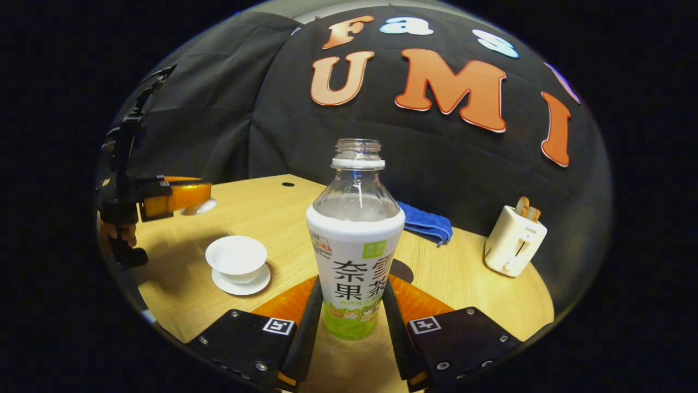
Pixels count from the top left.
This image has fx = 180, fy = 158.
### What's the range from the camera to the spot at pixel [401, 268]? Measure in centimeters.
22.8 centimeters.

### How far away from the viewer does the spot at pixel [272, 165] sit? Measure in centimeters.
I'd estimate 72.0 centimeters.

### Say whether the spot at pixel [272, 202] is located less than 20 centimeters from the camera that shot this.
No.

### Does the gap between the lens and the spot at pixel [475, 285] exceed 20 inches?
No.

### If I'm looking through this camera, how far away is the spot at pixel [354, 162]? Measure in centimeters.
Estimated at 7.8 centimeters.

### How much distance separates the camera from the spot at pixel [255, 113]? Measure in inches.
That's 24.8 inches.

